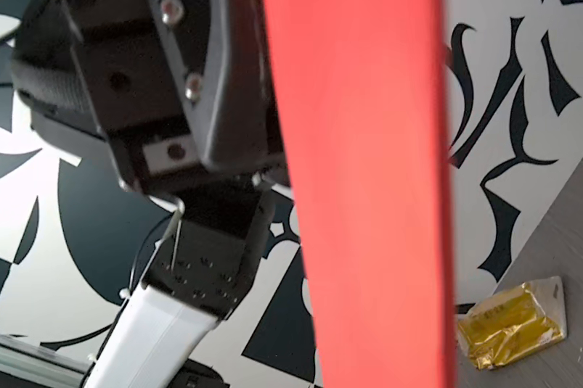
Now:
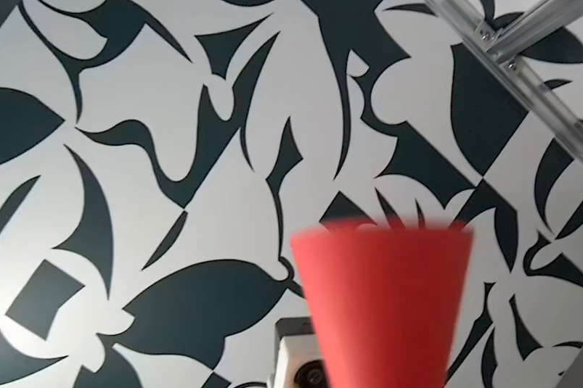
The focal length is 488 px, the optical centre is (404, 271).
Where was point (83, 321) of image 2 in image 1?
hidden
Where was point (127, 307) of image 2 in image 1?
hidden
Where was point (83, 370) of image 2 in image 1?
[64, 164]
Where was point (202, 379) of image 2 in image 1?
hidden
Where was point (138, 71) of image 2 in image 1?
out of view
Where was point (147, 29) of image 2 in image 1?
out of view
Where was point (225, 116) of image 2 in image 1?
out of view
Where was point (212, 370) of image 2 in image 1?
hidden
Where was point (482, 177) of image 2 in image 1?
out of view
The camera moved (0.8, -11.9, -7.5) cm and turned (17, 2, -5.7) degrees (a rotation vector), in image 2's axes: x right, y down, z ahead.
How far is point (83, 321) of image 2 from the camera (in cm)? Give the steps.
Match in image 1: hidden, so can't triangulate
Estimated depth ≈ 69.7 cm
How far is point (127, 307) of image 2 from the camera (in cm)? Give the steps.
Match in image 1: hidden, so can't triangulate
Estimated depth ≈ 70.8 cm
